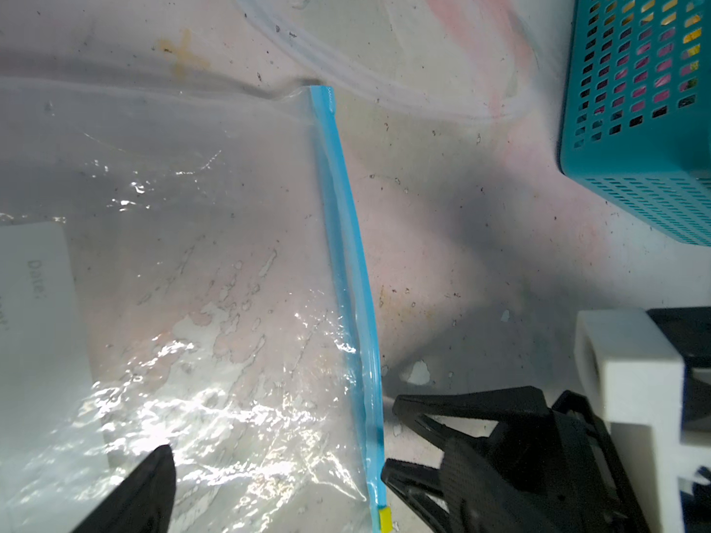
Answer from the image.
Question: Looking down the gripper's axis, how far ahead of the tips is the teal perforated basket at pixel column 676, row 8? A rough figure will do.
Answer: Approx. 0.22 m.

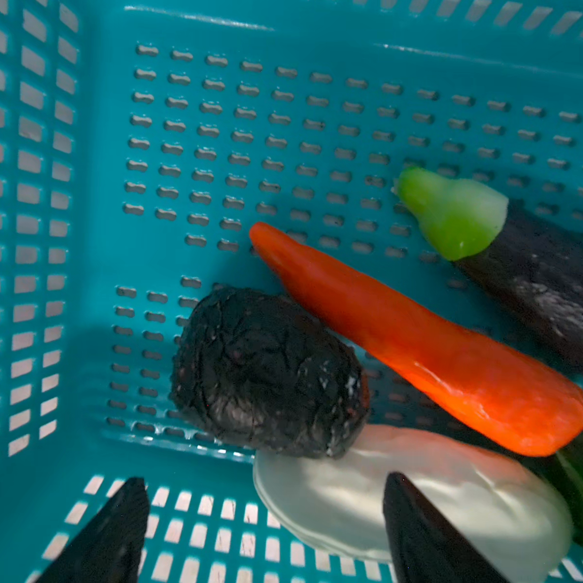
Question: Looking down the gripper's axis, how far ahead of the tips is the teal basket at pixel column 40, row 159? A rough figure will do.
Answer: Approx. 0.08 m.

